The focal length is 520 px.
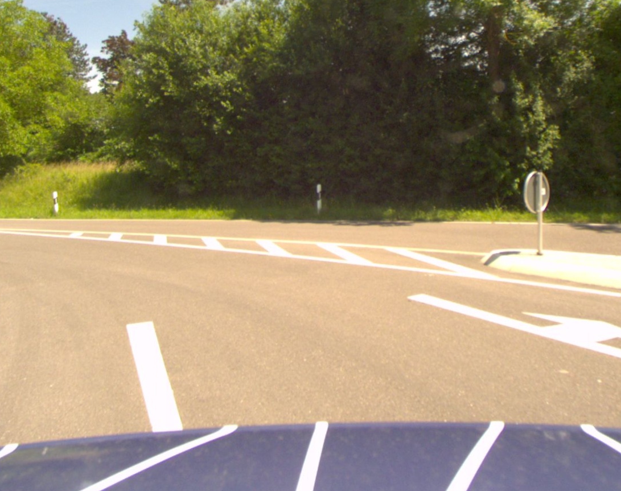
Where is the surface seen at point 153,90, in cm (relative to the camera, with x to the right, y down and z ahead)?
(-650, -641, 2085)

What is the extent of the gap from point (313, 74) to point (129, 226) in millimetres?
7741

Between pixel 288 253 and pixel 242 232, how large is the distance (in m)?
4.00

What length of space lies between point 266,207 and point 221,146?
3.45 metres

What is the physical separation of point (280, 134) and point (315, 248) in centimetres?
1039

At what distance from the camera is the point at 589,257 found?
884 centimetres

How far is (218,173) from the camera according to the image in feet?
69.9

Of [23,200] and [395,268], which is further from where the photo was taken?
[23,200]

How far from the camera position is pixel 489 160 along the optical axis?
52.1 feet

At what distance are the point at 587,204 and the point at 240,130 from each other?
12.9m

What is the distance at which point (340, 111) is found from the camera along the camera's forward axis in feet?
61.3

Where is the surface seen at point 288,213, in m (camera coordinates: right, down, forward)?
(-0.71, -1.08, 16.91)

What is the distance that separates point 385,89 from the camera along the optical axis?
55.7 feet

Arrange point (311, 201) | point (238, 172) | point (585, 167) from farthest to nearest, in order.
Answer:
point (238, 172) > point (311, 201) > point (585, 167)

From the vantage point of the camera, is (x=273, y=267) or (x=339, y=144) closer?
(x=273, y=267)

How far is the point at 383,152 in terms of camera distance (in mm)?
18278

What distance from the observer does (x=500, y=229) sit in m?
12.4

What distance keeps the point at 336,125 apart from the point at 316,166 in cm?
169

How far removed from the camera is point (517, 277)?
7.24 meters

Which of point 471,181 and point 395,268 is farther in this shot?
point 471,181

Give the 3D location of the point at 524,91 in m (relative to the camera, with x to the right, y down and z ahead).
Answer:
(6.21, -4.43, 14.39)

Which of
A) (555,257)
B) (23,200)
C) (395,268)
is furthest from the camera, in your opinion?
(23,200)

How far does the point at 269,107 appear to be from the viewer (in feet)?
66.0
